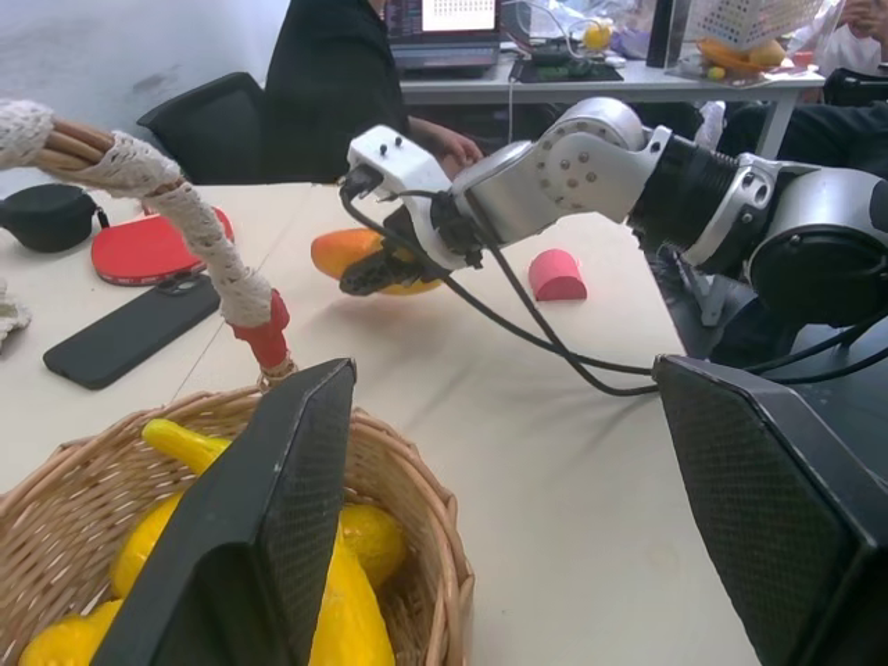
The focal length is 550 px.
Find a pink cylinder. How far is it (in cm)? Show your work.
Location: (559, 274)
Endpoints: (529, 277), (580, 273)
Apparent size = √((580 − 529)² + (277 − 273)²) = 51 px
True size ≈ 4.6 cm
Depth = focal length × true size / apparent size = 550 × 4.6 / 51 = 49.6 cm
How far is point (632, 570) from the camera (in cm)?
29.7
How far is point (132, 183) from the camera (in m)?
0.17
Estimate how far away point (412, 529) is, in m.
0.26
